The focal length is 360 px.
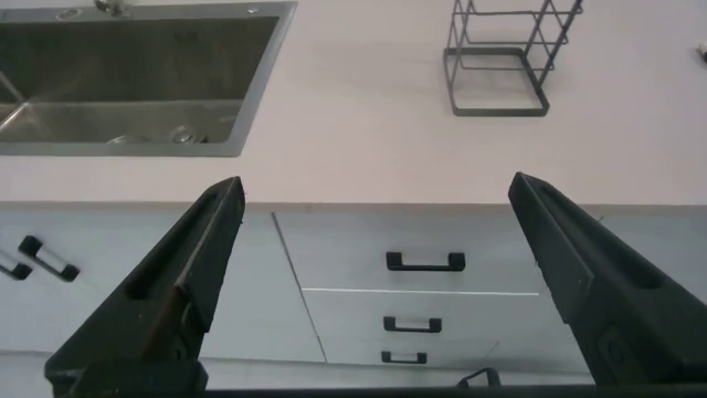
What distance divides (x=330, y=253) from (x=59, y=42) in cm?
67.7

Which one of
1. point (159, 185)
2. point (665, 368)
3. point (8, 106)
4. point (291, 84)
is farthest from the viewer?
point (8, 106)

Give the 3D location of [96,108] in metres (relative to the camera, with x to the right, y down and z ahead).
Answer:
(-0.526, -0.196, 0.729)

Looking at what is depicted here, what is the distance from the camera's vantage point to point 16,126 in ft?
2.331

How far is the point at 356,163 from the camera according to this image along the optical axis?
368mm

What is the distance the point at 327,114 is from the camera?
0.421m

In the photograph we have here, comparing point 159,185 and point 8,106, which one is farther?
point 8,106

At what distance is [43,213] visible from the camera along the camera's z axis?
36.4cm

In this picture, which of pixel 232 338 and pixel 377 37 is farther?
pixel 232 338

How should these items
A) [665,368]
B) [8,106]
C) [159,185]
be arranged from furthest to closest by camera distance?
1. [8,106]
2. [159,185]
3. [665,368]

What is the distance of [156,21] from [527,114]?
2.073 feet

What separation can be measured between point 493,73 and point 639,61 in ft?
0.709

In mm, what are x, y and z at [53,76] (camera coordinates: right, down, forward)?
(-601, -256, 710)

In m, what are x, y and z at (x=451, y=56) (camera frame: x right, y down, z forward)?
(0.140, -0.205, 0.496)

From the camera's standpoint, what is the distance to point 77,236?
16.05 inches

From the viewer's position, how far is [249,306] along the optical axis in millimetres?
589

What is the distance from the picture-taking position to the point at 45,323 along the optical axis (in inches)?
26.50

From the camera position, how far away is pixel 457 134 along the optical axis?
0.392m

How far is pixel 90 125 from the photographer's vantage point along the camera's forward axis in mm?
703

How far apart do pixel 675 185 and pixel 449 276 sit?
267 mm

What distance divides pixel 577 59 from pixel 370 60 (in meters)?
0.288

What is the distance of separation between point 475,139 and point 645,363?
0.342m

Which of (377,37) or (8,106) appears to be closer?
(377,37)
